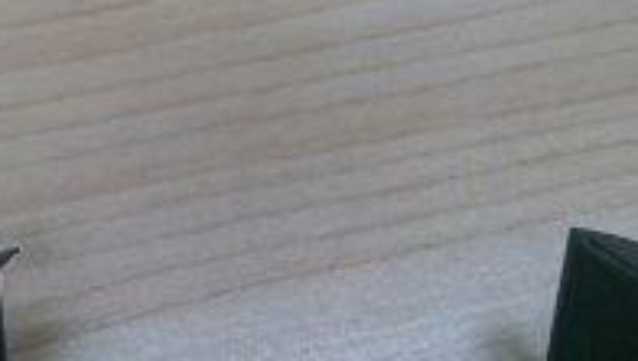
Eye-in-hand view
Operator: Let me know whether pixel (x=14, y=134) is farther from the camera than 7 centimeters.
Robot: Yep
